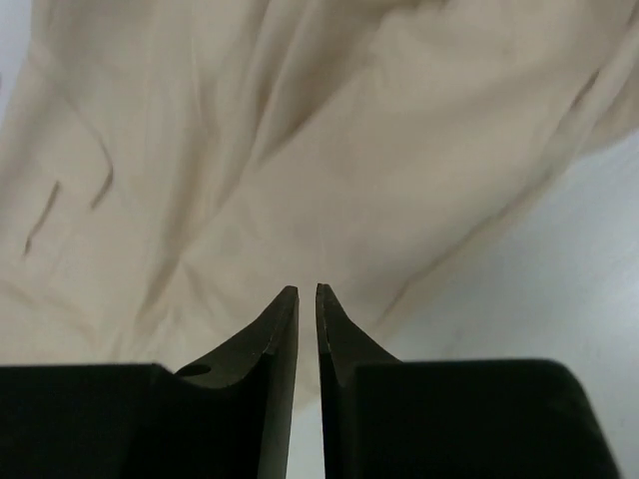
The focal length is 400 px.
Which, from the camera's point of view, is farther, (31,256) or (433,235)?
(31,256)

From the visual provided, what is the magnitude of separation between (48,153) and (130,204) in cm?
10.6

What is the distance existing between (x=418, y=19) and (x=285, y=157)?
4.02 inches

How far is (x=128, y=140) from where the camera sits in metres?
0.305

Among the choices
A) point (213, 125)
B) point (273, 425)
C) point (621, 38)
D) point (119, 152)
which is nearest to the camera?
point (273, 425)

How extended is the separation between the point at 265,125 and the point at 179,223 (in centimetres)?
10.7

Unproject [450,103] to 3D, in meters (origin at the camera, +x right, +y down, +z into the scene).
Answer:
(0.064, -0.069, 0.195)

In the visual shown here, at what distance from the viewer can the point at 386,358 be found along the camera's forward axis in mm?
82

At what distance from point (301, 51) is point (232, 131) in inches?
2.71

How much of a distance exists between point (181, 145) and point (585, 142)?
244 millimetres

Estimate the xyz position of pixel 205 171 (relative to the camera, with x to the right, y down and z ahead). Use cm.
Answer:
(-8.1, -5.0, 27.5)

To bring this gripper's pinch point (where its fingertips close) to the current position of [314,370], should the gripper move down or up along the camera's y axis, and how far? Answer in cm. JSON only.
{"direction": "down", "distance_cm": 6.9}

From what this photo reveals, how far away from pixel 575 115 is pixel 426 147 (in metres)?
0.067

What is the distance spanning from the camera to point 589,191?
0.188 m

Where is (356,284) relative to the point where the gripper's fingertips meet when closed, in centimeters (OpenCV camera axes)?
(2.6, 0.6, 8.5)

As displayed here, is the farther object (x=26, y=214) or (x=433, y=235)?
(x=26, y=214)

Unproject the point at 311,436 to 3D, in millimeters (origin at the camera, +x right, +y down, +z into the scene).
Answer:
(-8, 148, 298)

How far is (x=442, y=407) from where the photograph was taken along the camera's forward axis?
0.031 m

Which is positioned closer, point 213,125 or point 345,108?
point 345,108

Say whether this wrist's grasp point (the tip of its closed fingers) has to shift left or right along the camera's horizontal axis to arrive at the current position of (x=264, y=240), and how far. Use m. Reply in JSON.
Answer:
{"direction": "left", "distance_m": 0.031}

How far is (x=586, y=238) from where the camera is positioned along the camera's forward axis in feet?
0.635

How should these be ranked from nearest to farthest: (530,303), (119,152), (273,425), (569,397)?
(569,397) → (273,425) → (530,303) → (119,152)

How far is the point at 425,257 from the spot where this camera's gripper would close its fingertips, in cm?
9.4

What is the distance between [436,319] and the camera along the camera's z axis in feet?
0.772

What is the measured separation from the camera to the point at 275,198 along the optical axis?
0.244m

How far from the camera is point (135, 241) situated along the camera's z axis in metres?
0.327

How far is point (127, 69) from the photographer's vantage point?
0.290 meters
